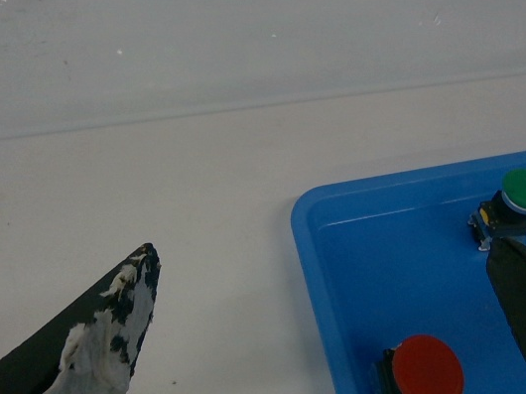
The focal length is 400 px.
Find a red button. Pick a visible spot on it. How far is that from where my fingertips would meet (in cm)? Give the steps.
Where the fingertips would meet: pixel (328, 255), depth ≈ 10.0 cm
Red button: pixel (426, 366), depth ≈ 21.6 cm
Forward = object depth − fingertip depth = 21.6 − 10.0 = 11.6 cm
Right of the fingertips ≈ 6.3 cm
Down from the fingertips ≈ 8.7 cm
Straight-line distance = √(forward² + right² + down²) = √(11.6² + 6.3² + 8.7²) = 15.8 cm
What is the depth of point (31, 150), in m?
0.413
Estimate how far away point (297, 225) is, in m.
0.323
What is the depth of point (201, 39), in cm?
43.2
